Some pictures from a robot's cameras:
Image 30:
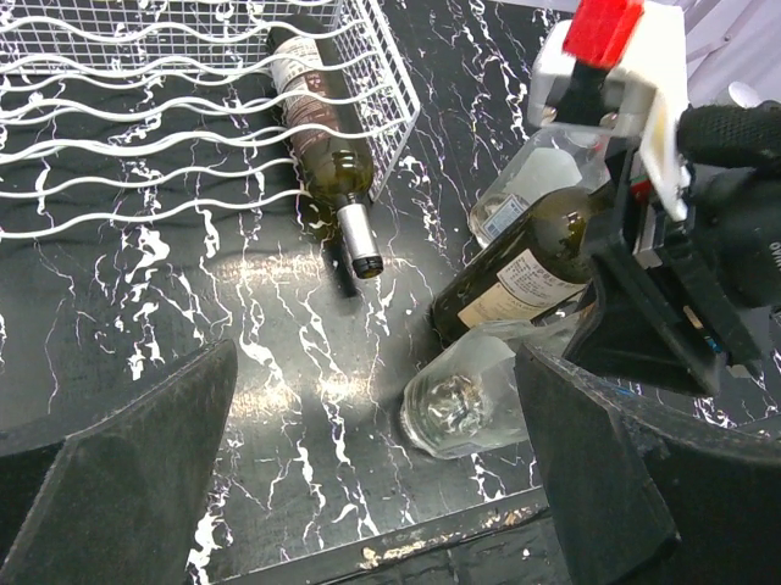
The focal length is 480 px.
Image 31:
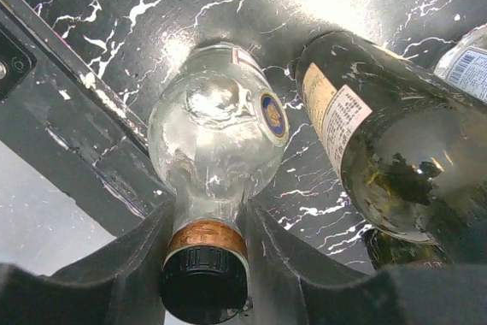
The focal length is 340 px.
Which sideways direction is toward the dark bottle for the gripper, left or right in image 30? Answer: right
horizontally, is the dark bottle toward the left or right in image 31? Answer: right
